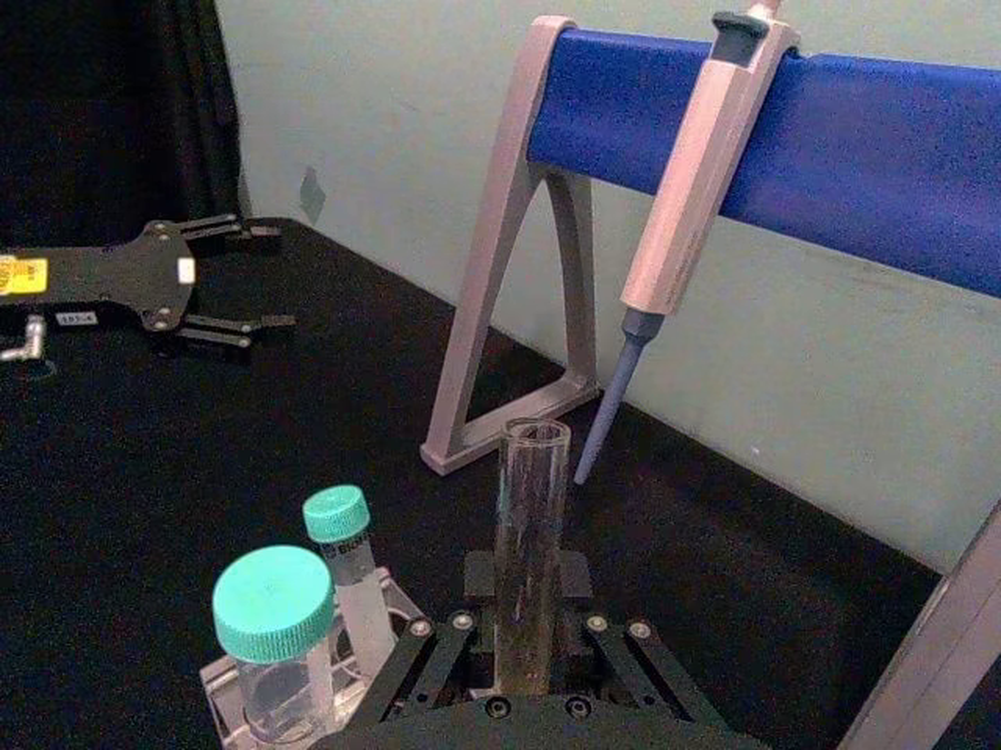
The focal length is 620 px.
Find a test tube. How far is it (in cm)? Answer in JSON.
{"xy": [529, 641], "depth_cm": 14.6}
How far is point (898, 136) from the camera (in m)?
0.218
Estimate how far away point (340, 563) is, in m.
0.210
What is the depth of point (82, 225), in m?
0.831
